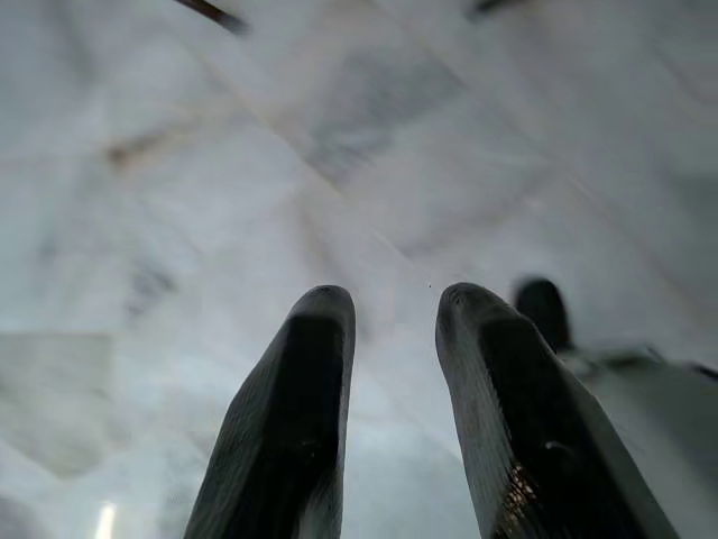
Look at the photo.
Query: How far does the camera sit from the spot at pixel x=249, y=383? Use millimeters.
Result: Approximately 68 mm.
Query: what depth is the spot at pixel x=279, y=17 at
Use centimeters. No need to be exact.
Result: 78 cm, roughly.
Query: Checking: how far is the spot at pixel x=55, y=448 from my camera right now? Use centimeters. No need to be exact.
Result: Somewhere near 83 cm.
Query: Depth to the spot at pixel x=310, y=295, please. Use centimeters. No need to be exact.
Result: 10 cm.
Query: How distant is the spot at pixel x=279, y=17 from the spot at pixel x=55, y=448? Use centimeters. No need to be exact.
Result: It's about 87 cm.
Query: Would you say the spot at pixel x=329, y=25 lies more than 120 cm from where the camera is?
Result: no
